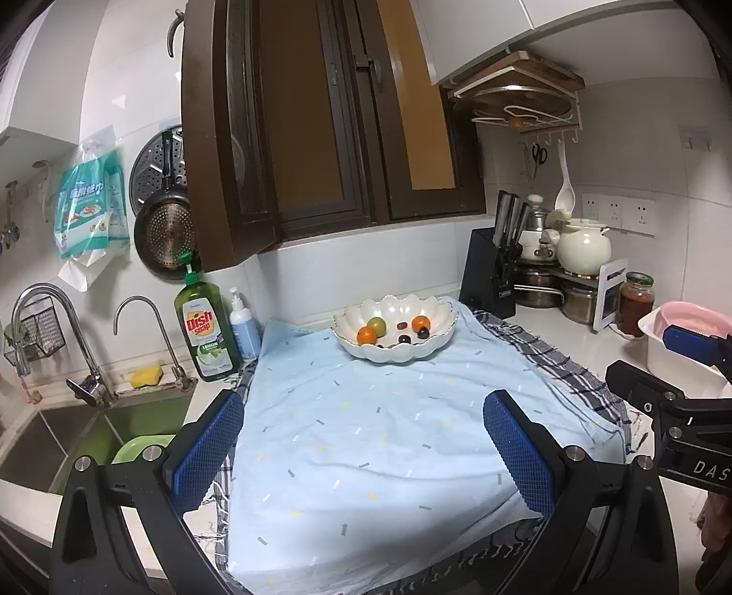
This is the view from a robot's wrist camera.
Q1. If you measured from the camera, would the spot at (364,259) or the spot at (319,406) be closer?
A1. spot at (319,406)

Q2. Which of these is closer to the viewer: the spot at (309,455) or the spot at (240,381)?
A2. spot at (309,455)

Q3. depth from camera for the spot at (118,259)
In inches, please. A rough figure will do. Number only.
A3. 21

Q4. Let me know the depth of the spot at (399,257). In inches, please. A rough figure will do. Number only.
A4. 31

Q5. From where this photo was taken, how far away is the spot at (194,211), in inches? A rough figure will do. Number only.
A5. 14

